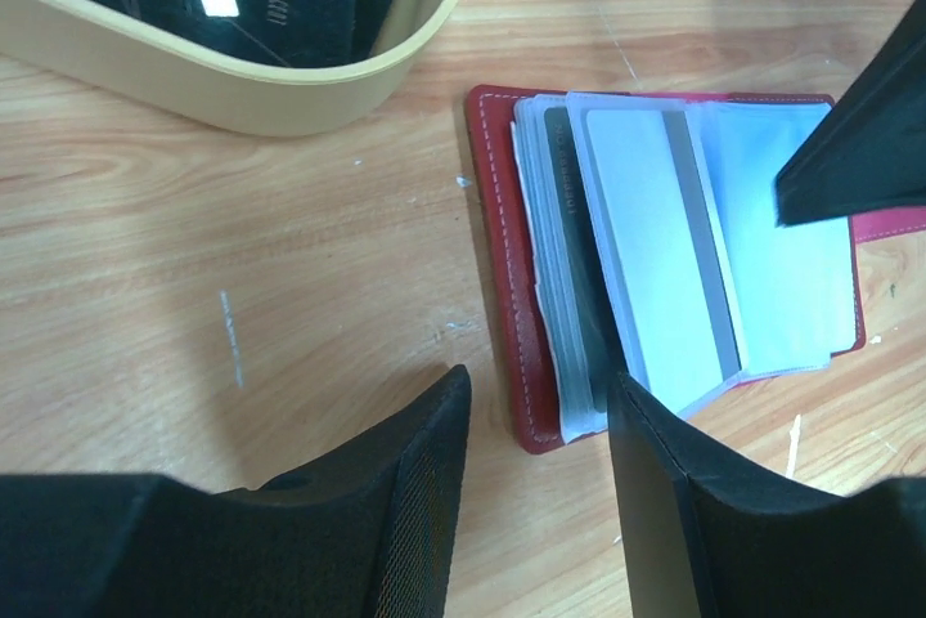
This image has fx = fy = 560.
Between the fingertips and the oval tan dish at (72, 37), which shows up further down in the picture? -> the fingertips
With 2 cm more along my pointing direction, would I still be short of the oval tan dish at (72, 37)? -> no
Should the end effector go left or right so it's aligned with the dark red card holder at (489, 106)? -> left
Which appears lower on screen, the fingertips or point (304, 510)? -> point (304, 510)
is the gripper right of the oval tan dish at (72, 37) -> yes
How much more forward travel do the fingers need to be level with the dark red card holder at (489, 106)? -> 6.1 cm
